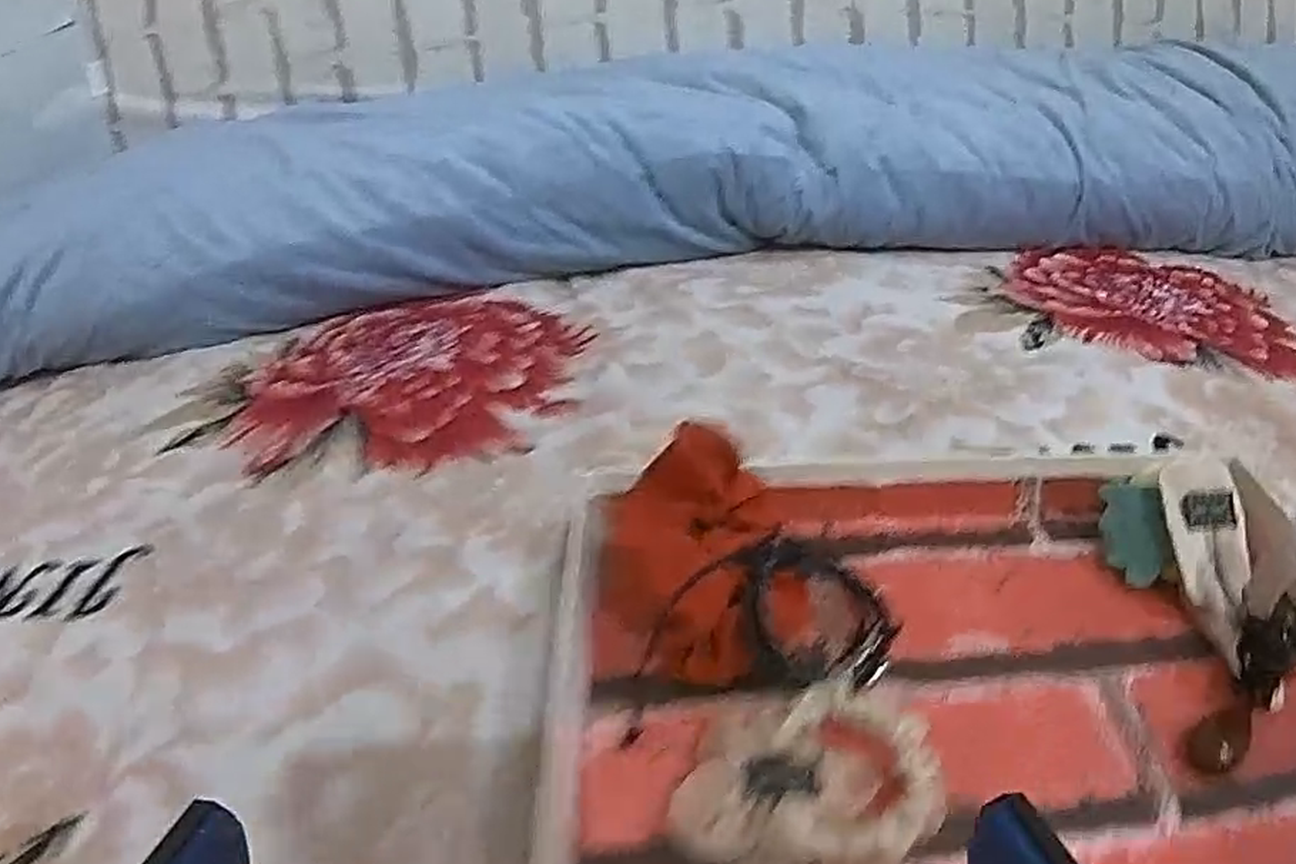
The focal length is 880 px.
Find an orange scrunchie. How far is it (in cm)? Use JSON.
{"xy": [693, 506], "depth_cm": 33.8}
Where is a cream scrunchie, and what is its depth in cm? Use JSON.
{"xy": [773, 801], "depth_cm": 25.7}
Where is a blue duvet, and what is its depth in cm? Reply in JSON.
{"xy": [1248, 151], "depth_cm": 62.1}
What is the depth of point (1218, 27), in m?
0.898
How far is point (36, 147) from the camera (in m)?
0.919
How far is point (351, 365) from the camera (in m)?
0.598
